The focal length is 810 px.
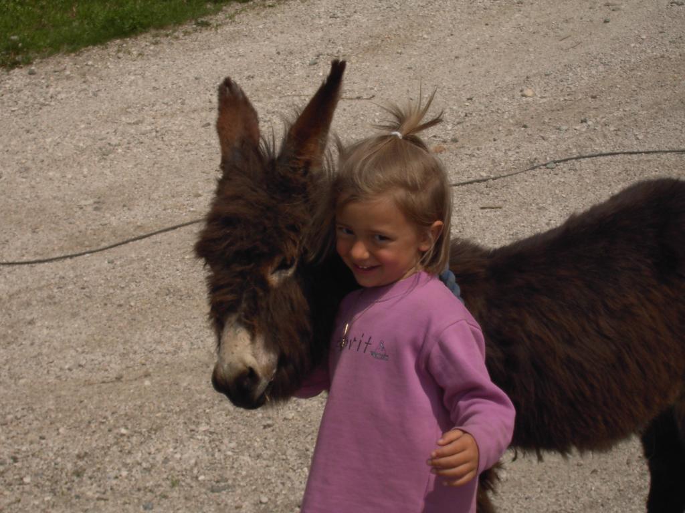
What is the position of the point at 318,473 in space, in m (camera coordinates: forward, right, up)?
(2.59, -0.08, -0.69)

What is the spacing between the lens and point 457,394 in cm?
241

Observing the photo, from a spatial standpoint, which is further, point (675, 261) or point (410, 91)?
point (410, 91)

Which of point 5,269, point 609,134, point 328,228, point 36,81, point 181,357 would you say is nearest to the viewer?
point 328,228

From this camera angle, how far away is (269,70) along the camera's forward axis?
8977mm

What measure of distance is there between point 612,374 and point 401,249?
4.21 ft

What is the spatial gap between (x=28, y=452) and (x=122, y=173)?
136 inches

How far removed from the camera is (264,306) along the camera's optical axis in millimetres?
2799

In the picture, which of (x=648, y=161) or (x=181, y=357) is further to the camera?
(x=648, y=161)

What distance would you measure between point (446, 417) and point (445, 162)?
5057 mm

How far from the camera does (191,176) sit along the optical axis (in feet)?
24.4

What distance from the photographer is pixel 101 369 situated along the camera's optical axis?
17.5 feet

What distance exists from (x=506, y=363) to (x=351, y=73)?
6304 millimetres

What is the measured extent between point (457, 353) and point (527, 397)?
37.0 inches

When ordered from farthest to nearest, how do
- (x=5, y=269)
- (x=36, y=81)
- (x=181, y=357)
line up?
(x=36, y=81) → (x=5, y=269) → (x=181, y=357)

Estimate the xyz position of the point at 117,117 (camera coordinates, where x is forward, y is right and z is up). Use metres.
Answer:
(8.34, -2.30, 1.43)

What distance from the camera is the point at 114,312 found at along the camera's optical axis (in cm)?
586

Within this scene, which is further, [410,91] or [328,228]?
[410,91]

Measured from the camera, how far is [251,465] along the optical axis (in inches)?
180

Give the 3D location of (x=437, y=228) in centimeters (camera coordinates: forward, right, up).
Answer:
(257, 30, 9)

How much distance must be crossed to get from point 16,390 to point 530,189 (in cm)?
431

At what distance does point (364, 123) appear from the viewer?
7953 mm

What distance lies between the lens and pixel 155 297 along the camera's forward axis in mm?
5988
